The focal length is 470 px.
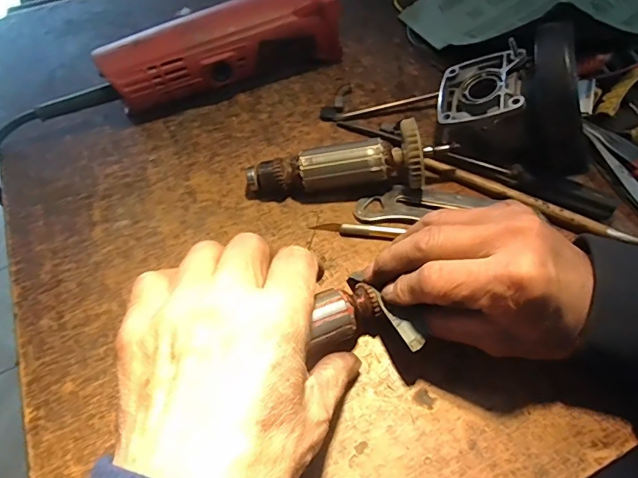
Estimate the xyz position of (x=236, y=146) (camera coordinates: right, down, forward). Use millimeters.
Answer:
(-66, -76, 390)

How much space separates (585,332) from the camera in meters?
0.233

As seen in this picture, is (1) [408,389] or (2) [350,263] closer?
(1) [408,389]

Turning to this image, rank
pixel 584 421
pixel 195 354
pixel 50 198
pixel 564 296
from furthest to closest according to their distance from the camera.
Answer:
pixel 50 198
pixel 584 421
pixel 564 296
pixel 195 354

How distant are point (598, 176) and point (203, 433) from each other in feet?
1.099

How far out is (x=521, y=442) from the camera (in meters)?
0.255

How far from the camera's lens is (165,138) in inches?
15.76

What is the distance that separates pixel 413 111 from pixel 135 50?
0.231 m

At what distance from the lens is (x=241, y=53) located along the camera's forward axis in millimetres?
394

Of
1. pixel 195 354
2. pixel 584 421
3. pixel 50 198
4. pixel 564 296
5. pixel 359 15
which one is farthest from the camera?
pixel 359 15

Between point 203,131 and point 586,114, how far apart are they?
12.62 inches

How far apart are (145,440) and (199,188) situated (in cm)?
21.5

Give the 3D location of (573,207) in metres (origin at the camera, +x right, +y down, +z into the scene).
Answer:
(0.188, -0.024, 0.328)

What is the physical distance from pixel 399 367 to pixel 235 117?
0.253m

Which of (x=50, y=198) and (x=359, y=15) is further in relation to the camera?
(x=359, y=15)

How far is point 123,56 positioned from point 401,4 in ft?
0.929

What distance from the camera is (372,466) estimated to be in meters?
0.257

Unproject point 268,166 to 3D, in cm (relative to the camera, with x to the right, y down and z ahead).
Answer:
(-3.5, -5.3, 34.5)

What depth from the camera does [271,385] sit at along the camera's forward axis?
195 millimetres

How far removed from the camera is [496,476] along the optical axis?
0.815 feet

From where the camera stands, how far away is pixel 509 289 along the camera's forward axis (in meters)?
0.215

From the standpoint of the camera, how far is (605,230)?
0.312 meters

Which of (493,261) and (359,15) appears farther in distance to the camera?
(359,15)
